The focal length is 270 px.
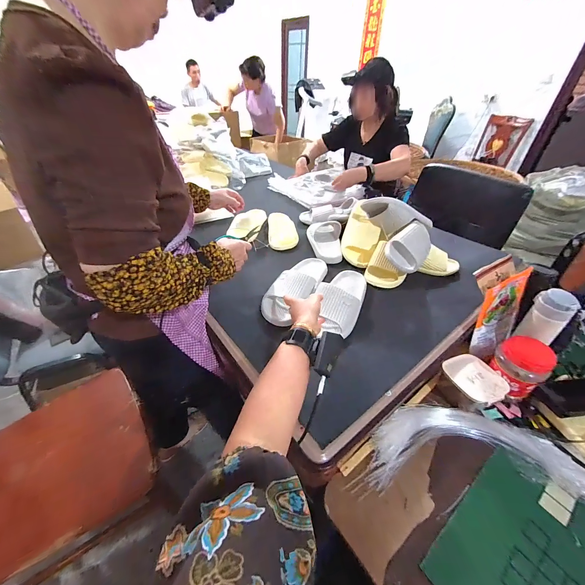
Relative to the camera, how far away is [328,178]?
1.297 meters

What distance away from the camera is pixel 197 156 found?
131.8 centimetres

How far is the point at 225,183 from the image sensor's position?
1.350 m

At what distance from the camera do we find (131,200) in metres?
0.355

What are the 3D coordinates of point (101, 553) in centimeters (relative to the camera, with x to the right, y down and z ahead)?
(-64.1, 87.9, 90.2)

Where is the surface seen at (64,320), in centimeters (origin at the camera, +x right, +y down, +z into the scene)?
(-49.2, 6.0, 57.8)

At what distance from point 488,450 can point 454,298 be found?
0.430 m

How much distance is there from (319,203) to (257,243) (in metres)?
0.403

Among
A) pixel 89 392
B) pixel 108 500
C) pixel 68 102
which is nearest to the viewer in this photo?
pixel 68 102

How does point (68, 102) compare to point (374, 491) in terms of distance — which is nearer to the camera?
point (68, 102)

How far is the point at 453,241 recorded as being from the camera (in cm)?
113.2

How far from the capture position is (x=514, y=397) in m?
0.602

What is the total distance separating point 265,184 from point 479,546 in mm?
1455

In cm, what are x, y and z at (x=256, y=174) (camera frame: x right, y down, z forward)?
(-20.3, -65.6, 149.4)

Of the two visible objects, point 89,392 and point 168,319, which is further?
point 89,392

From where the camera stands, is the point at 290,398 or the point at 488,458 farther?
the point at 488,458

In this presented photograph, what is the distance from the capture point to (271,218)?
1.015 metres

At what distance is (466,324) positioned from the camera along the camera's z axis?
634 mm

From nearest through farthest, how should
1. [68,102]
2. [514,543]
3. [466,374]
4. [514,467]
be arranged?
[68,102] < [514,543] < [514,467] < [466,374]

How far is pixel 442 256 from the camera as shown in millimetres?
818

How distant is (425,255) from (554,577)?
0.621m

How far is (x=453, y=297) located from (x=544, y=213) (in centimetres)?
172.6

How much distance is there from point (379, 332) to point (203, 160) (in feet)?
3.888
